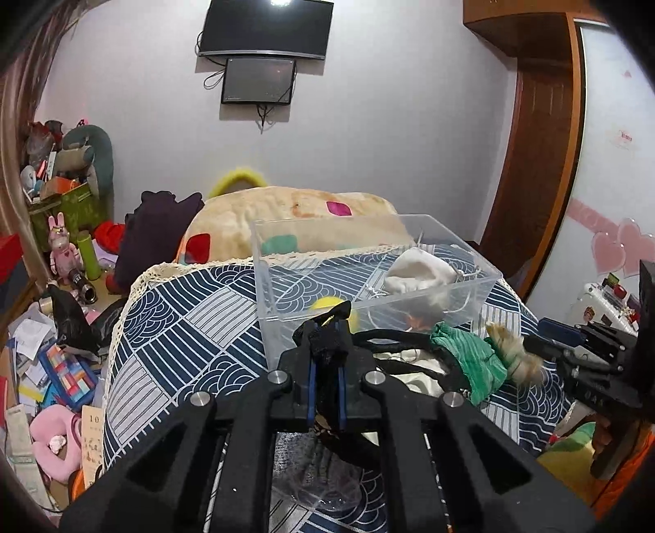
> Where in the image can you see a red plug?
I don't see a red plug.
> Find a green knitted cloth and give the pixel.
467,357
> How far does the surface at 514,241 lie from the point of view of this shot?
Its depth is about 67.2 inches.
